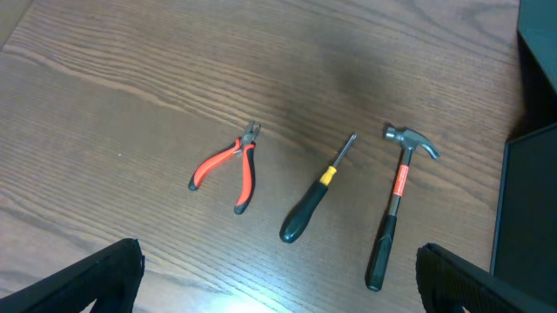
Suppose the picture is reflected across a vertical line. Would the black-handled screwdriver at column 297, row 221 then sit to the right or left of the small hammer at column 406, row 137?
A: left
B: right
B
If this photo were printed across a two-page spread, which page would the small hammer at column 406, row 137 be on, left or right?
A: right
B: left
A
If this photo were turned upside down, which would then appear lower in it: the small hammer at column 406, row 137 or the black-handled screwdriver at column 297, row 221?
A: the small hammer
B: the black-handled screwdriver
A
